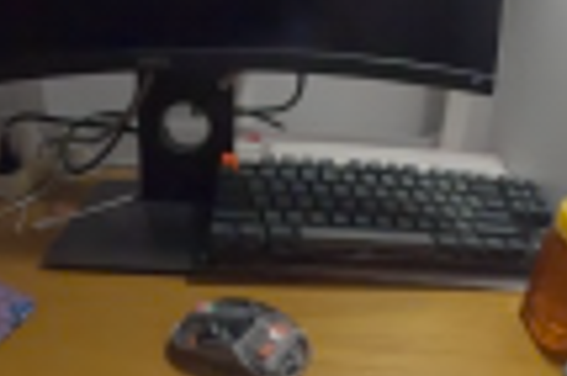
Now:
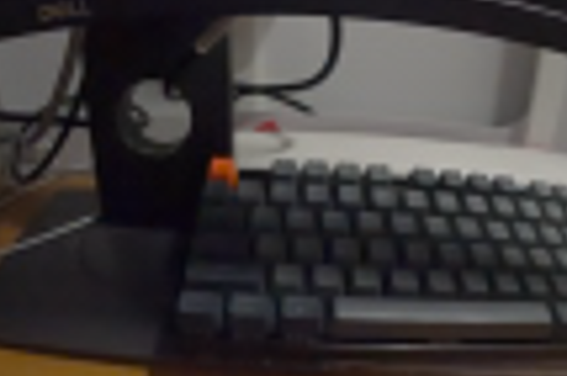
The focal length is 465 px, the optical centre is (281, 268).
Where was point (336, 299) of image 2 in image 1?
[300, 227]
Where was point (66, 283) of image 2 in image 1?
[123, 233]
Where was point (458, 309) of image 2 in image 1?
[371, 233]
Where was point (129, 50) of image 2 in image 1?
[170, 83]
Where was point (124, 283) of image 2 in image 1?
[164, 232]
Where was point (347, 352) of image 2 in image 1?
[306, 257]
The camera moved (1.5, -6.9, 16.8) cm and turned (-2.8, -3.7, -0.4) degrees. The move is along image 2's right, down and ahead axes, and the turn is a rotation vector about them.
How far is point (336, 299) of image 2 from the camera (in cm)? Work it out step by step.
Same point in image 1: (300, 227)
Lens distortion: small
With the camera's turn undone = (300, 227) rotated by (2.8, 3.7, 0.4) degrees = (331, 204)
Shift in y = 204 - 299 = -95 px
Pixels from centre = 204 - 268 = -64 px
Depth = (focal length * move down - pixels from centre * move ahead) / shift = (465 * (-6.9) - (-64) * 16.8) / (-95) = (-3208.5 - (-1075.2)) / (-95) = -2133.3 / (-95) = 22.5 cm
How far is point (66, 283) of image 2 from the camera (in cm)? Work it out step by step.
Same point in image 1: (123, 233)
Lens distortion: too large to triangulate
Estimated depth ≈ 28.9 cm
